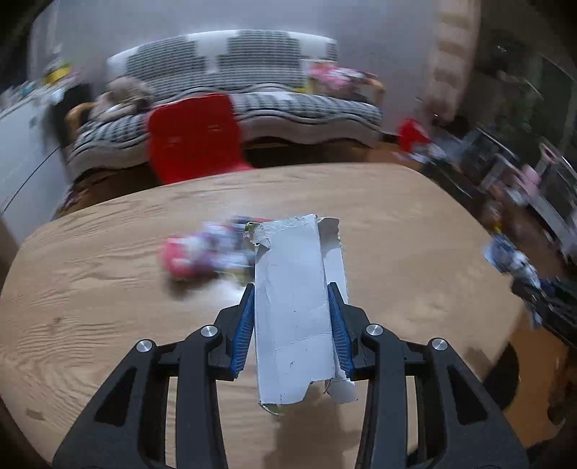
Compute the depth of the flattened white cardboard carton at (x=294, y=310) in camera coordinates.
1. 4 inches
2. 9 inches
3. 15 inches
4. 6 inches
1.

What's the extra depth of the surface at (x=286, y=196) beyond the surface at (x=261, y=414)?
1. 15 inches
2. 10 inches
2.

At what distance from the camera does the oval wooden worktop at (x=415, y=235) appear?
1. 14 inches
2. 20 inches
1.

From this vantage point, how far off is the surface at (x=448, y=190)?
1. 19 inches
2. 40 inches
2.

